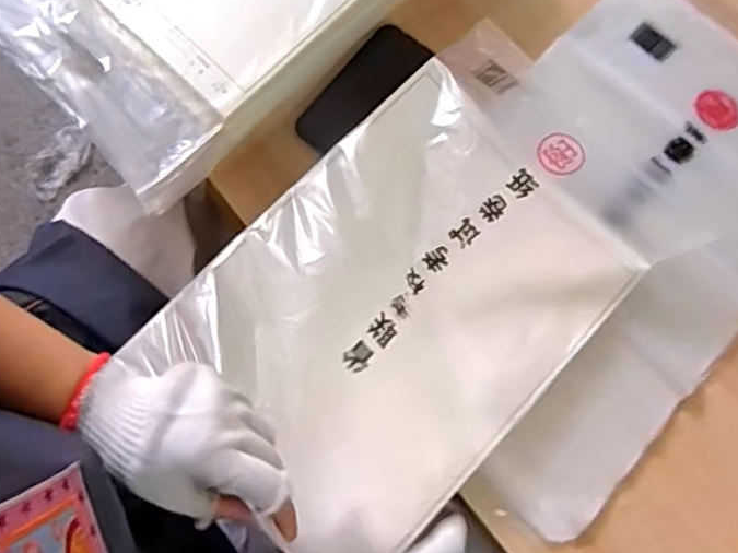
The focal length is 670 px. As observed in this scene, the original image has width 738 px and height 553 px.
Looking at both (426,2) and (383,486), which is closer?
(383,486)

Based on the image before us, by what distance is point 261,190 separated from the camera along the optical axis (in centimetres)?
63.2

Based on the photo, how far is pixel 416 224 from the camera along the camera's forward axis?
22.35 inches

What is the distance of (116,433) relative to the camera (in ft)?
1.308

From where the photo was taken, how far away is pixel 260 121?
59.7 centimetres

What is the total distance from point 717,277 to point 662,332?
72 mm

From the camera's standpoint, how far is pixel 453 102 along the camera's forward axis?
0.591m

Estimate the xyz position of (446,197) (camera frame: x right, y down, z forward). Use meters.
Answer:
(0.062, -0.069, 0.571)

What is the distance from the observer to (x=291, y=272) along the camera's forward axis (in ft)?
1.683

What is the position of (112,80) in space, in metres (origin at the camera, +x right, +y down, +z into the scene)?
(-0.209, -0.160, 0.501)

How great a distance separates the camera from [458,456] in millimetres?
554

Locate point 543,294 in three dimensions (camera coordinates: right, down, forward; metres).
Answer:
(0.141, 0.010, 0.594)

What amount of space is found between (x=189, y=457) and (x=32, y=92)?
1.297m

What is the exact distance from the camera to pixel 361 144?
57.2 cm

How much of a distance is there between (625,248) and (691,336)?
8.8cm

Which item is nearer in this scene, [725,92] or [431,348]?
[431,348]

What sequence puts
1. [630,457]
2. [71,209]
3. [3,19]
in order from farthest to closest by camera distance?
1. [71,209]
2. [630,457]
3. [3,19]

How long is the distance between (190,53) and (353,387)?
11.79 inches

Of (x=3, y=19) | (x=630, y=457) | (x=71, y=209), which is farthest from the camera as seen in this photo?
(x=71, y=209)

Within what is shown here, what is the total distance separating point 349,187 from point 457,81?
14.6cm

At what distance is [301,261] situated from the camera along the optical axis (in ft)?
1.699

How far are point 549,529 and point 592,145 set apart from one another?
1.057ft

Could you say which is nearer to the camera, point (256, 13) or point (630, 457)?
point (256, 13)
